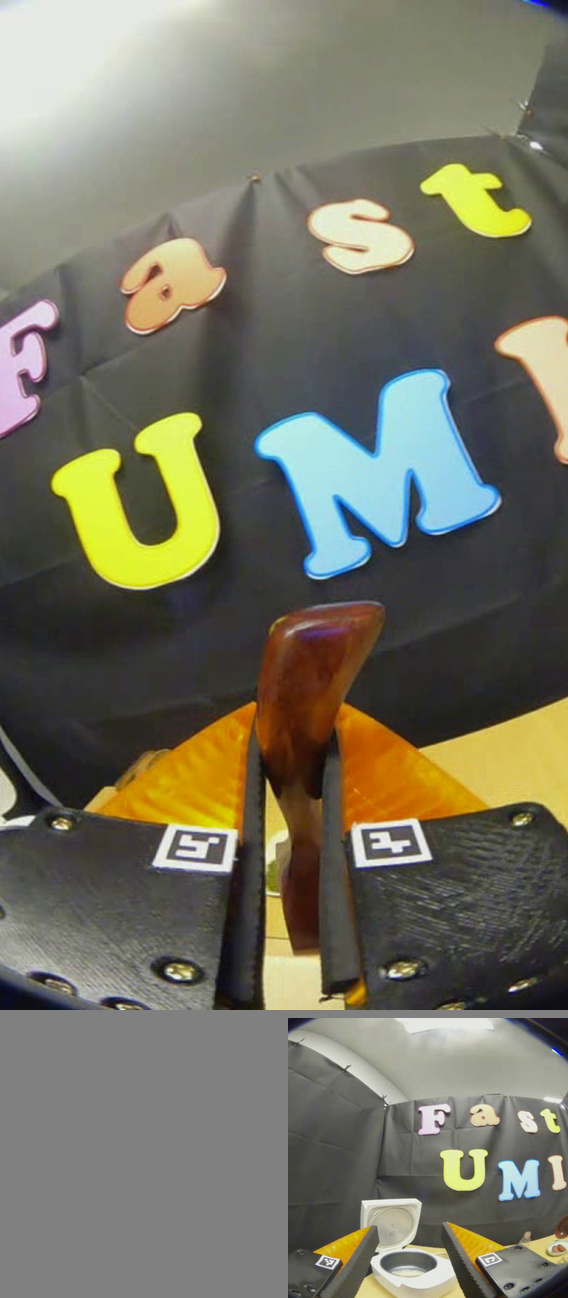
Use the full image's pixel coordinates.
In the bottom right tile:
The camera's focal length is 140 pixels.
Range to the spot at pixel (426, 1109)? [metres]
roughly 1.249 m
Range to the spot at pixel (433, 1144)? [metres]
roughly 1.101 m
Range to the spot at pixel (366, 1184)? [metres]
roughly 0.978 m
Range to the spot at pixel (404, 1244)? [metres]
roughly 0.501 m
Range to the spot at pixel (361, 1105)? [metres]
roughly 1.026 m
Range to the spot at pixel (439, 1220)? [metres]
roughly 0.897 m
